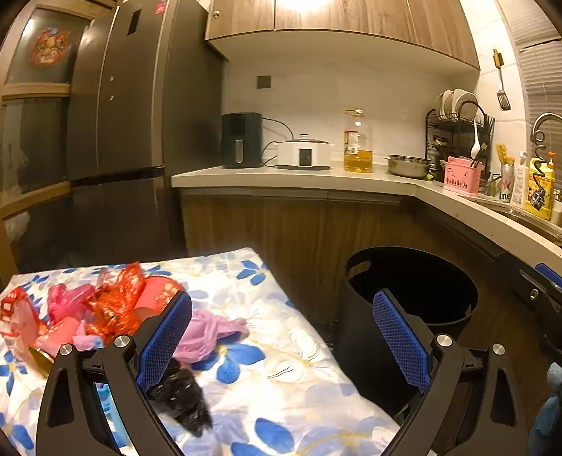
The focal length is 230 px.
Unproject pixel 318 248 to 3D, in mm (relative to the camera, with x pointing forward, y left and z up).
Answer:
(883, -146, -81)

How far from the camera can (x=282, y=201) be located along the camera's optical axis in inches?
33.24

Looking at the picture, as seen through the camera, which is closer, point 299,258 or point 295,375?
point 295,375

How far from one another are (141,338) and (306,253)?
33.30 inches

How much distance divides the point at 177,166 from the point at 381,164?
111.2 cm

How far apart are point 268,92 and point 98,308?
1.368 m

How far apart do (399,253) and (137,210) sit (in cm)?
91.0

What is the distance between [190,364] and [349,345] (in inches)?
8.32

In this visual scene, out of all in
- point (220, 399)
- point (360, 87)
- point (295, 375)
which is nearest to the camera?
point (220, 399)

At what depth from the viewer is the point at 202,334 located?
23.3 cm

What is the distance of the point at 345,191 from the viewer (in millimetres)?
799

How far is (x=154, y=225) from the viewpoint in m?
0.804

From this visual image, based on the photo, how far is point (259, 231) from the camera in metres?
0.894

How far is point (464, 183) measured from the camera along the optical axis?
2.014 ft

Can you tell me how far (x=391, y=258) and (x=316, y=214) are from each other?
0.472 m

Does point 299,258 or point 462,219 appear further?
point 299,258

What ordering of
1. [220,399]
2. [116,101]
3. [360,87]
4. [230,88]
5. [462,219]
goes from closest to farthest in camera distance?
1. [220,399]
2. [462,219]
3. [116,101]
4. [360,87]
5. [230,88]

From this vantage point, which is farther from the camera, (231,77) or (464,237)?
(231,77)

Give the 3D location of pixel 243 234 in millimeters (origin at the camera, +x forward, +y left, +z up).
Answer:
(906, 149, -27)

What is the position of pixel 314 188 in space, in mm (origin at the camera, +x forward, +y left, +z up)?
(814, -121, 144)

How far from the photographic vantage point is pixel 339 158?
49.78 inches

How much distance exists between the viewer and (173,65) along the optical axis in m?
0.690

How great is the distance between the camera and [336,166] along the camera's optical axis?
1.219 m
